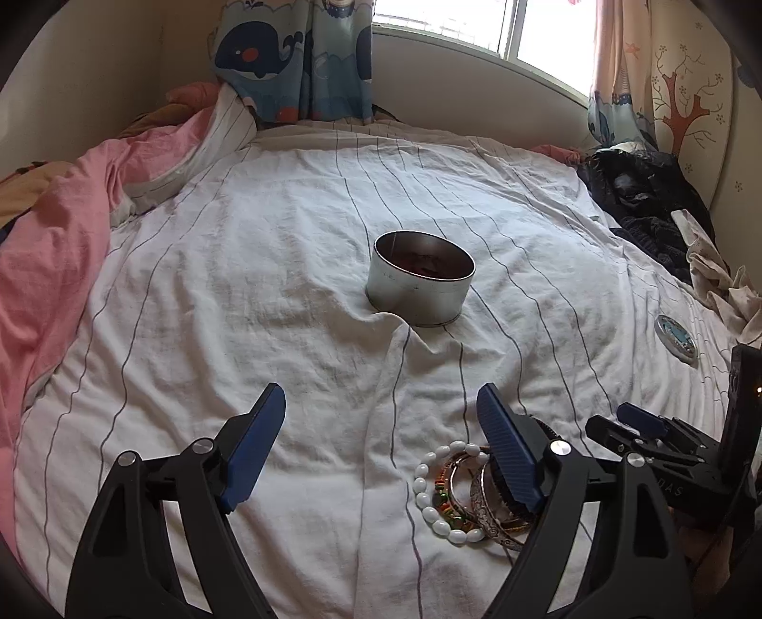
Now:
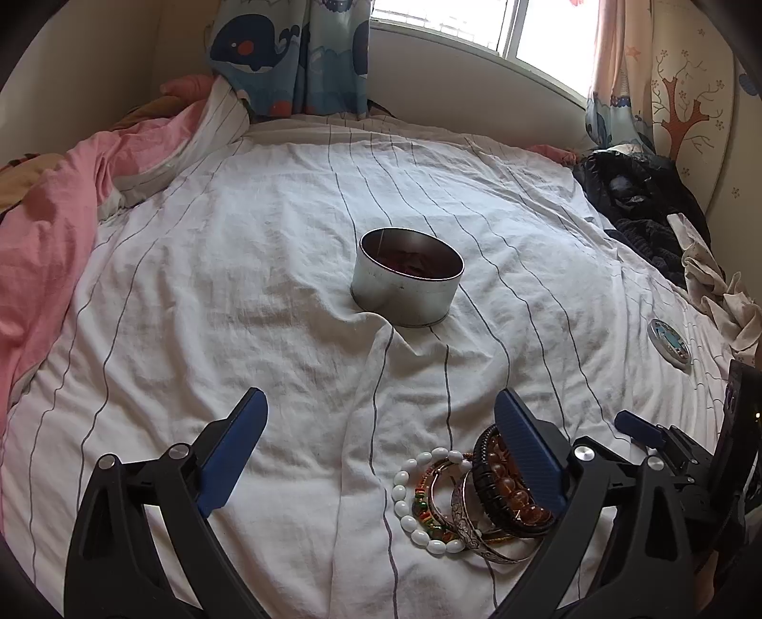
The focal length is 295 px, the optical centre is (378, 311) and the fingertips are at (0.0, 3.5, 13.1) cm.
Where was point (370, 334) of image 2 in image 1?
[388, 333]
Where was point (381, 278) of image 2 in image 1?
[396, 280]
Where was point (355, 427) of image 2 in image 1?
[376, 421]
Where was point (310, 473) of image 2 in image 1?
[333, 467]
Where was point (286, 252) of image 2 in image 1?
[302, 256]
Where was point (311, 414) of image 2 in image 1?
[333, 410]
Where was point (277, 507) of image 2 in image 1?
[302, 501]
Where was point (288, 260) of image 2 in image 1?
[305, 263]
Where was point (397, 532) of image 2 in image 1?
[420, 522]
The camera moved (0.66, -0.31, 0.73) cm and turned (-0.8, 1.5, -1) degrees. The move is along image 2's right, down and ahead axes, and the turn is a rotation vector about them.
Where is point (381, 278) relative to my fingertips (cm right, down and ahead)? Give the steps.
Match in image 1: (396, 280)
Lens distortion: small
Corrected for the turn = (396, 280) rotated by (0.8, -1.5, 1) degrees = (389, 276)
Disparity in x = 389 − 381 = 8 px, too small to triangulate
Depth ≈ 23.3 cm
Right of the camera = (x − centre x) × depth / focal length = (381 − 378) × 23.3 / 295 = 0.2 cm
Down from the camera = (y − centre y) × depth / focal length = (278 − 311) × 23.3 / 295 = -2.6 cm
Offset = (right, down, depth) − fingertips = (0.2, -2.6, 23.3) − (0.0, 3.5, 13.1) = (0.2, -6.1, 10.2) cm
Between the fingers? no
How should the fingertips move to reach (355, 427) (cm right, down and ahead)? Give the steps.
Match in image 1: (376, 421)
Lens distortion: too large to triangulate
Depth ≈ 16.1 cm
Right of the camera ≈ -1.3 cm
Down from the camera ≈ 6.7 cm
Offset = (right, down, depth) − fingertips = (-1.3, 6.7, 16.1) − (0.0, 3.5, 13.1) = (-1.3, 3.2, 3.0) cm
Between the fingers? no
